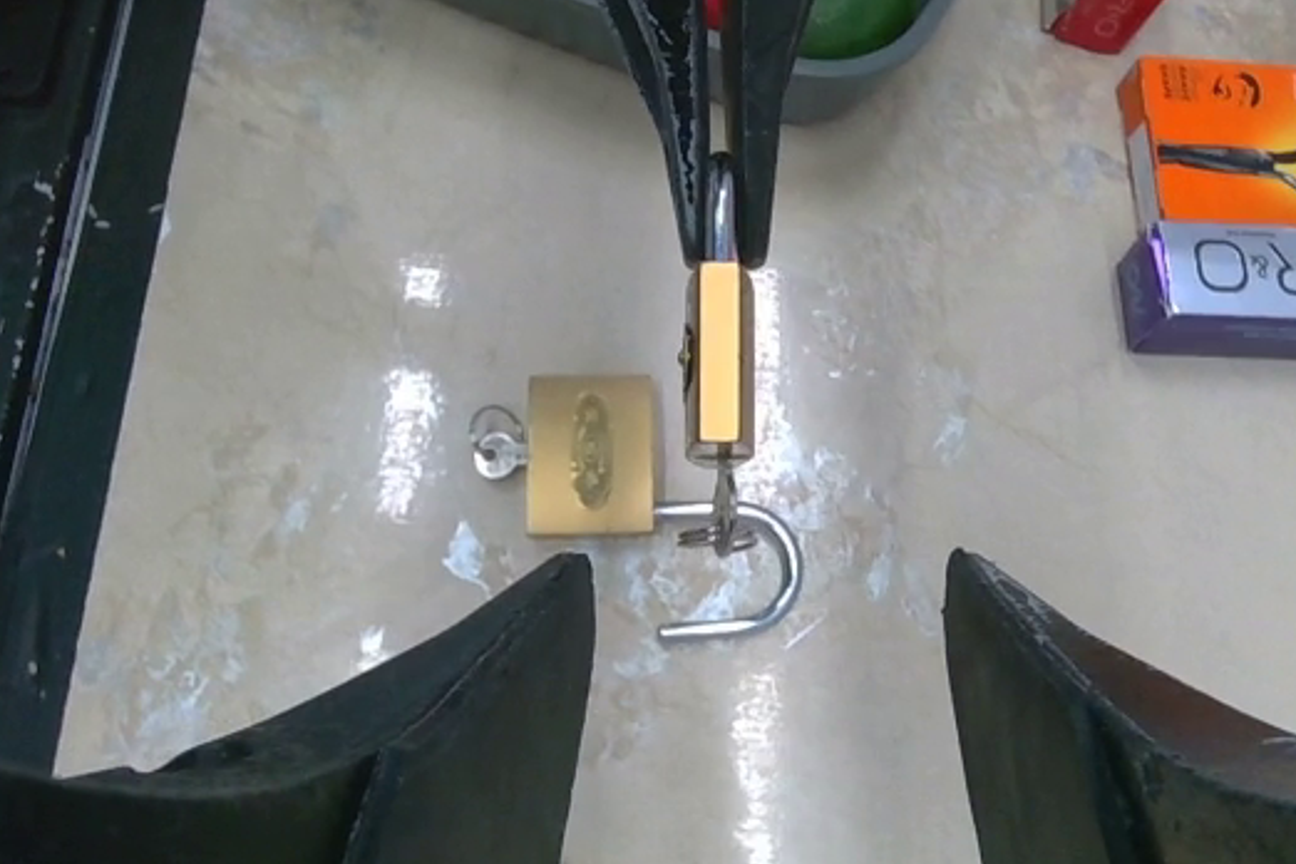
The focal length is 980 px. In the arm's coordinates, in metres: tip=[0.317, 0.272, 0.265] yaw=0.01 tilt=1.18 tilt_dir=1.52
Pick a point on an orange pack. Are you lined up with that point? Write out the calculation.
Orange pack: at (1235, 142)
Spot straight below the gripper: (683, 690)
Offset right in the image ≈ 0.256 m
Offset up in the image ≈ 0.258 m
Image right, in the arm's axes = (cos(yaw), sin(yaw)) = (cos(0.01), sin(0.01)) = (1.000, 0.010)
Image up, in the arm's axes = (-sin(yaw), cos(yaw)) = (-0.010, 1.000)
Move = offset right · image right + offset up · image up = 0.256 · (1.000, 0.010) + 0.258 · (-0.010, 1.000) = (0.253, 0.261) m
Target = tip + move = (0.317, 0.272) + (0.253, 0.261) = (0.570, 0.533) m
Length of the move = √(0.253² + 0.261²) = 0.363 m
Lined up (within 0.02 m)? 0.363 ≥ 0.02, so no
